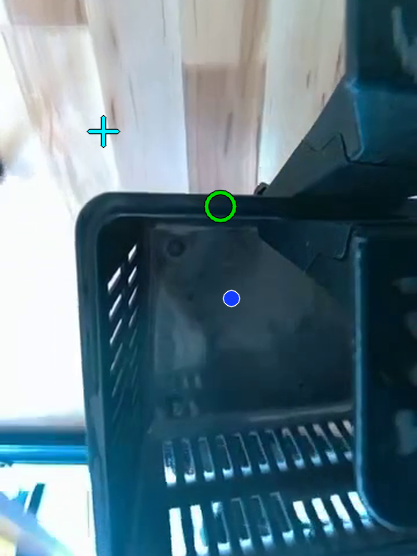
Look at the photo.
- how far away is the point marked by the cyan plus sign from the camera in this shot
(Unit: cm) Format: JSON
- {"result_cm": 21.2}
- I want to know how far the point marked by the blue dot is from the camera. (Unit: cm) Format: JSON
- {"result_cm": 16.7}
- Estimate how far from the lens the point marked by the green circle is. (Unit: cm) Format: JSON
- {"result_cm": 8.2}
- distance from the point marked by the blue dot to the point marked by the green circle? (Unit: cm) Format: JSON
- {"result_cm": 8.9}
